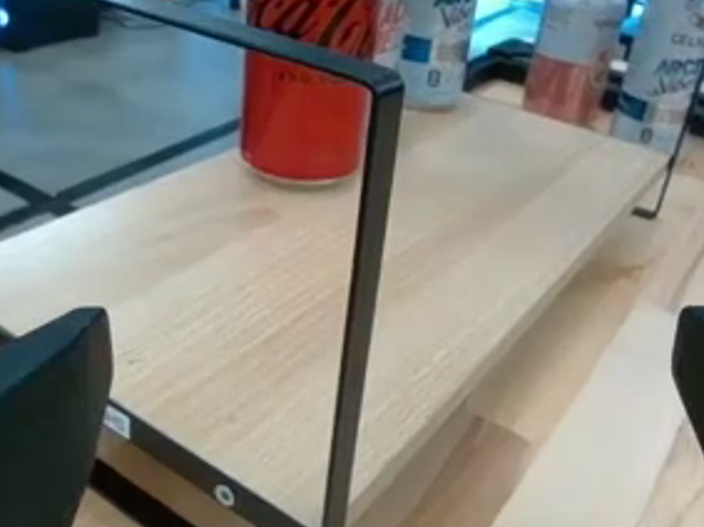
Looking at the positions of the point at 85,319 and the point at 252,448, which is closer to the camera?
the point at 85,319

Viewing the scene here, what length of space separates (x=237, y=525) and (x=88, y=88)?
275.6 cm

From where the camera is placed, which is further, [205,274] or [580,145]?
[580,145]

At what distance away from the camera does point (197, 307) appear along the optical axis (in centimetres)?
33.0

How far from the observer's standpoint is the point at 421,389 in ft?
0.990

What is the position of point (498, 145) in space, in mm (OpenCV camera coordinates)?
(95, -78, 526)

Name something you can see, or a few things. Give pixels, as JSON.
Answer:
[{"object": "shelf", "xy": [339, 287]}]

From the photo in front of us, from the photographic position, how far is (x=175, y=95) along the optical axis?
2.819 meters

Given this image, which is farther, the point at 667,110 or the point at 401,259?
the point at 667,110

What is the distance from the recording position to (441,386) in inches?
11.99

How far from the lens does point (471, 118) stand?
568 mm

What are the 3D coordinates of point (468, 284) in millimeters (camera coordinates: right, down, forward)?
(52, 9, 369)

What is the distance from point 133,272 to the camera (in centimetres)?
34.6

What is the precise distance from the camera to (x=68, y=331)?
96 mm

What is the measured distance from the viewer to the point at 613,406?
0.388 metres

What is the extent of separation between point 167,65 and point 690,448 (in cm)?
301.5

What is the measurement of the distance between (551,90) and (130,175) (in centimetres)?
173.5

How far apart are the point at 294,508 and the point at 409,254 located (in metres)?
0.164
